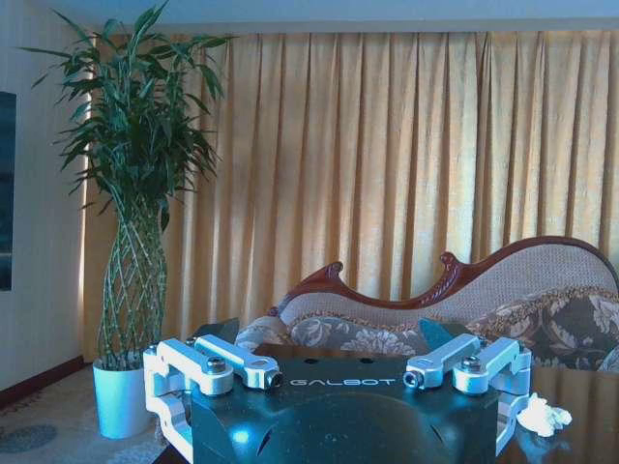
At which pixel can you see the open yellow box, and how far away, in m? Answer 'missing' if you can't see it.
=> missing
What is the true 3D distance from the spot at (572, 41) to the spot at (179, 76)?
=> 2.40 meters
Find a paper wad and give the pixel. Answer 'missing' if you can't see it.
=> (542, 417)
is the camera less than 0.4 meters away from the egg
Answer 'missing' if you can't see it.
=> missing
